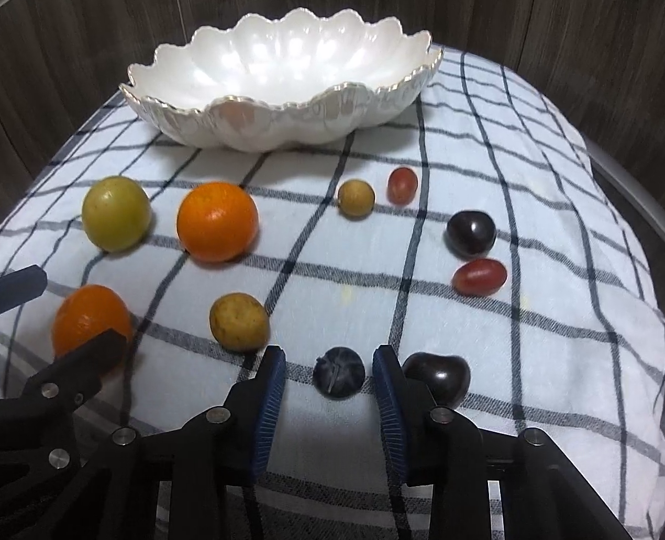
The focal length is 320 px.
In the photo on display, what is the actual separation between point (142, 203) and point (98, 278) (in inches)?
2.22

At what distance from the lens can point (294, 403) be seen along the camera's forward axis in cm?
12.8

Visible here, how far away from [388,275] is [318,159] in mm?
110

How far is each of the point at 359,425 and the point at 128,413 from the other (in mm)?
108

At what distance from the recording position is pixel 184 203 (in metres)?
0.157

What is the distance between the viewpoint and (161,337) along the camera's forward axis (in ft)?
0.475

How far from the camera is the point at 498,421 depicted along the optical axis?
117 mm

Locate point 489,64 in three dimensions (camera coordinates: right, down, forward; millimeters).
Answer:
(227, -293, 353)

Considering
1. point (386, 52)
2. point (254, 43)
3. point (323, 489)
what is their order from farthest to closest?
point (254, 43), point (386, 52), point (323, 489)

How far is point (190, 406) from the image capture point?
125 mm

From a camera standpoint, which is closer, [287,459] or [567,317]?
[287,459]

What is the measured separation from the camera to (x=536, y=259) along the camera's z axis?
0.167 m

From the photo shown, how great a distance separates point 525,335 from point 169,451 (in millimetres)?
159

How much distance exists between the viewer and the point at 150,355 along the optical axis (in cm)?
13.9

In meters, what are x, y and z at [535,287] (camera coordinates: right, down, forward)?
(0.115, 0.010, 0.157)

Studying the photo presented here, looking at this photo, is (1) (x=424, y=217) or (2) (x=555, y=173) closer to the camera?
(1) (x=424, y=217)

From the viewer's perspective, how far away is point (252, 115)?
6.31 inches

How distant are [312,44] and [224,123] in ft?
0.787

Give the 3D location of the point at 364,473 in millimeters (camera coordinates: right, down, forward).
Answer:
(13, 81, 110)

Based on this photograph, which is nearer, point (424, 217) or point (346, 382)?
point (346, 382)

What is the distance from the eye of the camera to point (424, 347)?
0.142 metres

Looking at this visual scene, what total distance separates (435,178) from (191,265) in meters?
0.169

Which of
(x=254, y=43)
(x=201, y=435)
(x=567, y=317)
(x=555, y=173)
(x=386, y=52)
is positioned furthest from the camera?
(x=254, y=43)
